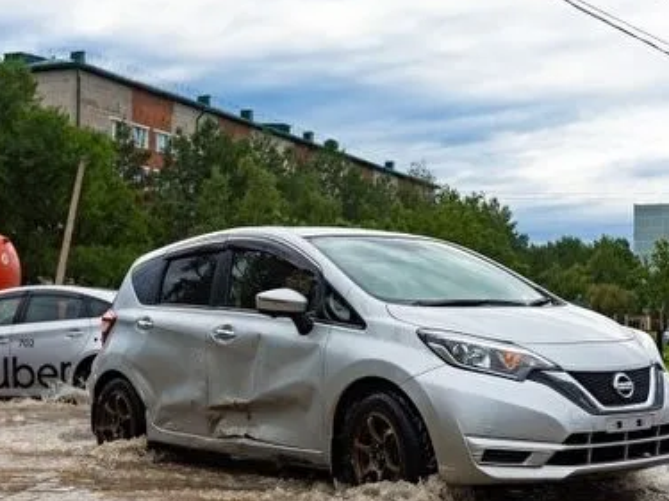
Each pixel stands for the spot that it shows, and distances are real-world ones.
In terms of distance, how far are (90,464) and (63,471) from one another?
30 centimetres

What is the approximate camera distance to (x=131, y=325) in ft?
28.4

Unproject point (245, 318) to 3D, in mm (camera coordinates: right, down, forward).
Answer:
(-566, 431, 7634)

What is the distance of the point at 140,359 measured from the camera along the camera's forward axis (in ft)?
27.7

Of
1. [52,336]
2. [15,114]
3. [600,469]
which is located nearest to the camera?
[600,469]

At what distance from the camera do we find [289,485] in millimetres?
7313

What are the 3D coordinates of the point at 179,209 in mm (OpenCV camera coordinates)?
(-8241, -2177, 63905)

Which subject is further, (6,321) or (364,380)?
(6,321)

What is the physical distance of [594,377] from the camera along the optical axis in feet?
20.4

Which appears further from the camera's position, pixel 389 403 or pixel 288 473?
pixel 288 473

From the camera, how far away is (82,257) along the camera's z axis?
167 feet

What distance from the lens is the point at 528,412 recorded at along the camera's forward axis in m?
6.00

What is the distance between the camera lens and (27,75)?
2135 inches

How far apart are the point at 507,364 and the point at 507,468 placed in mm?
522

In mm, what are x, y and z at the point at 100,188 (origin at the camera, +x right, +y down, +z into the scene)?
(-10354, -2766, 53264)

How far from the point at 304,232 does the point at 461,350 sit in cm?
188

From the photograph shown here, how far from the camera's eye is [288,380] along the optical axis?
23.3 feet

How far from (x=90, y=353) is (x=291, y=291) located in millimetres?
7006

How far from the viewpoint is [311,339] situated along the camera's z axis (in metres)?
7.04

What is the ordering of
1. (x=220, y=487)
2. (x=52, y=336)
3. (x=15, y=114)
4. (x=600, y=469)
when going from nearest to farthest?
(x=600, y=469), (x=220, y=487), (x=52, y=336), (x=15, y=114)

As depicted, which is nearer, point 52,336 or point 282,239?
point 282,239

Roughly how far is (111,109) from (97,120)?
203 cm

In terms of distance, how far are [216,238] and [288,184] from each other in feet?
224
